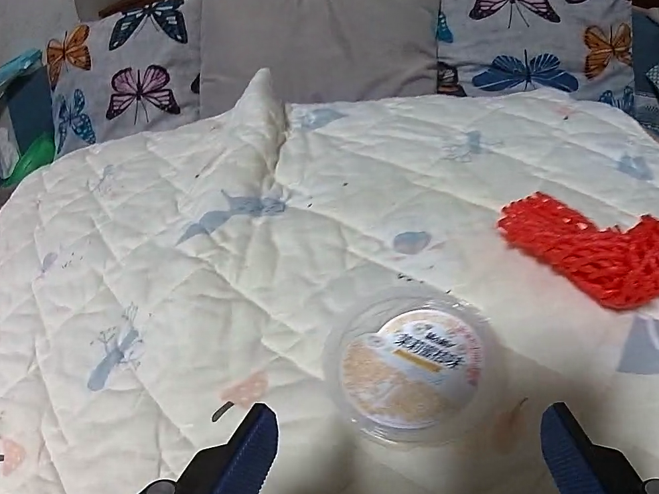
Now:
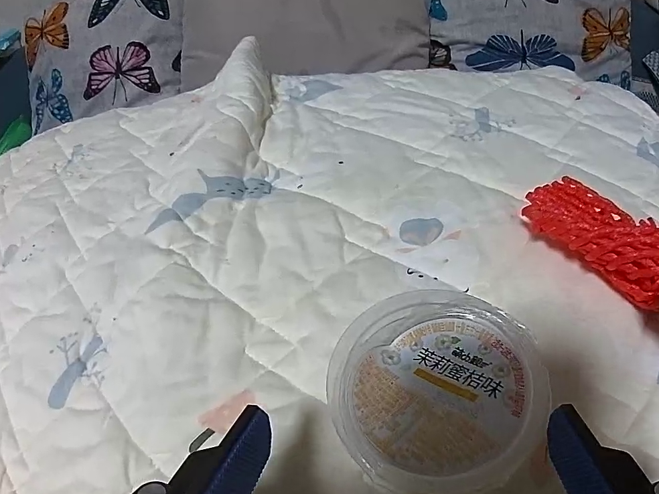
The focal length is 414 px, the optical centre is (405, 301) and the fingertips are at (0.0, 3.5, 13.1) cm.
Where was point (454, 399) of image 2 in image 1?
[423, 371]
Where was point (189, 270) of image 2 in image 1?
[215, 275]
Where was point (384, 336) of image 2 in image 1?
[371, 324]
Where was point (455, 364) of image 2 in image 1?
[427, 345]
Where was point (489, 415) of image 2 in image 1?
[450, 383]
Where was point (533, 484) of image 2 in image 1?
[496, 450]
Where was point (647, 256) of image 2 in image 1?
[603, 258]
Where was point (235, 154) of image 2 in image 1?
[253, 177]
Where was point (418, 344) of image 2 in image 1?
[399, 331]
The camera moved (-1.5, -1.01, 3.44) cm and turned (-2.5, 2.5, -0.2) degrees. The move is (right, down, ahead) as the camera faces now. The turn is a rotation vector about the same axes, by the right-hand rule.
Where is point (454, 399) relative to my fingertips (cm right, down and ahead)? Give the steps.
Same point in image 1: (423, 371)
Lens distortion: small
Without the rotation = (423, 371) rotated by (2.5, -2.5, 0.2) degrees = (405, 353)
Shift in x = 405 − 454 = -49 px
Pixels from centre = 405 − 405 = 0 px
Depth = (focal length × move right − pixels from centre × move ahead) / shift = (414 × (-1.5) − 0 × 3.44) / (-49) = (-621 − 0) / (-49) = -621 / (-49) = 12.7 cm
Right of the camera = (x − centre x) × depth / focal length = (454 − 405) × 12.7 / 414 = 1.5 cm
Down from the camera = (y − centre y) × depth / focal length = (399 − 301) × 12.7 / 414 = 3.0 cm
From the fingertips = (right, down, depth) − fingertips = (1.5, 3.0, 12.7) − (0.0, 3.5, 13.1) = (1.5, -0.5, -0.4) cm
Is that point where the fingertips would close? yes
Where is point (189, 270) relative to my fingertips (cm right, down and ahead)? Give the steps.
Same point in image 1: (215, 275)
Lens distortion: large, but it mostly cancels out here
Without the rotation = (215, 275) rotated by (2.5, -2.5, 0.2) degrees = (192, 255)
Shift in y = 255 − 270 = -15 px
Pixels from centre = 255 − 301 = -46 px
Depth = (focal length × move down − pixels from centre × move ahead) / shift = (414 × (-1.01) − (-46) × 3.44) / (-15) = (-418.14 − (-158.24)) / (-15) = -259.9 / (-15) = 17.3 cm
Right of the camera ≈ -10.1 cm
Down from the camera ≈ -1.4 cm
From the fingertips = (right, down, depth) − fingertips = (-10.1, -1.4, 17.3) − (0.0, 3.5, 13.1) = (-10.1, -4.9, 4.2) cm
Is that point where the fingertips would close? no
